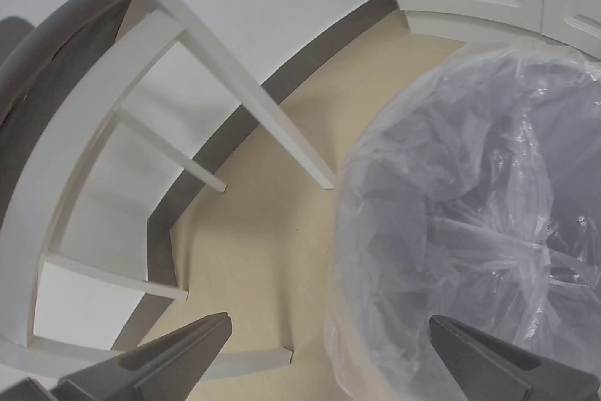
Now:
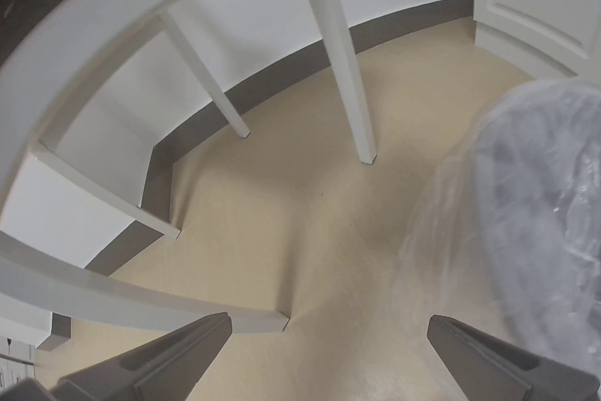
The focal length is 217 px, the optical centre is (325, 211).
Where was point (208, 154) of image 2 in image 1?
[196, 215]
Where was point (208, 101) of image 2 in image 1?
[181, 169]
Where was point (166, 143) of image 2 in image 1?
[157, 215]
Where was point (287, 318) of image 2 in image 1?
[291, 352]
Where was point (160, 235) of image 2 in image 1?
[171, 300]
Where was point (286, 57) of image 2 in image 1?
[239, 107]
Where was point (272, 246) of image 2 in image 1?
[265, 289]
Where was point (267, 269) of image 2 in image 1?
[266, 310]
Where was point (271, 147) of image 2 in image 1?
[246, 196]
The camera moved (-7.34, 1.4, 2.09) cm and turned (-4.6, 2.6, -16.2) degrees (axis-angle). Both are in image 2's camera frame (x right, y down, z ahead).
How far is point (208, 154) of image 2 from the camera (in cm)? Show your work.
Same point in image 1: (196, 215)
Lens distortion: too large to triangulate
Depth ≈ 60.1 cm
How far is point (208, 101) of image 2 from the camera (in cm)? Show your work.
Same point in image 1: (181, 169)
Lens distortion: too large to triangulate
Depth ≈ 55.8 cm
